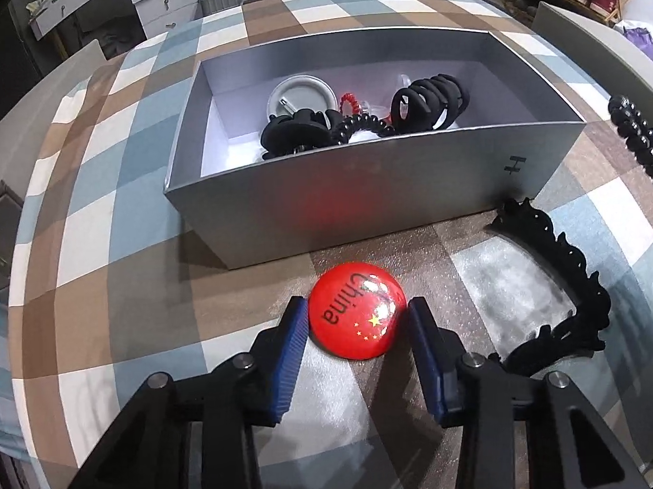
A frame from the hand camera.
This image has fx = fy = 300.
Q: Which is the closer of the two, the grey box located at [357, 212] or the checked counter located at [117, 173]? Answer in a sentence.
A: Of the grey box located at [357, 212] and the checked counter located at [117, 173], nearest the camera position is the grey box.
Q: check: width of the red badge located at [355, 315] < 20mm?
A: No.
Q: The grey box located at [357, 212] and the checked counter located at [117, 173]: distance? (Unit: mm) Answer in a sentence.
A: As the crow flies, the grey box located at [357, 212] to the checked counter located at [117, 173] is 198mm.
